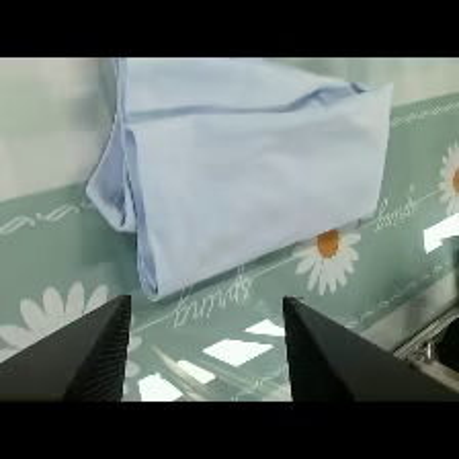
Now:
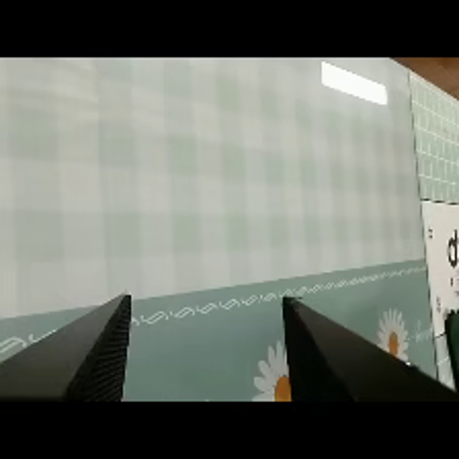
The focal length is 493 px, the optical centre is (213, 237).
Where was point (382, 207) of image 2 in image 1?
out of view
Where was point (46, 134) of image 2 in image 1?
out of view
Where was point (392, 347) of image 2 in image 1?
[455, 183]
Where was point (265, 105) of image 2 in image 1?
out of view
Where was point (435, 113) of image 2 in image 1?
out of view
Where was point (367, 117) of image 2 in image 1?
out of view
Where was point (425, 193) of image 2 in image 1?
out of view
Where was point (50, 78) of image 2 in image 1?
out of view
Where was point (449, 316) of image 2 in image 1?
out of view
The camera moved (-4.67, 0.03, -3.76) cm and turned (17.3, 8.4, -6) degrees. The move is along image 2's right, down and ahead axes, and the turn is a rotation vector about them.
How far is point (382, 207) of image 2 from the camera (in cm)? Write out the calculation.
Same point in image 1: out of view, so can't triangulate
Estimated depth ≈ 82.0 cm
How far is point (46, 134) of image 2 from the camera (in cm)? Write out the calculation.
Same point in image 1: out of view, so can't triangulate
Estimated depth ≈ 38.7 cm
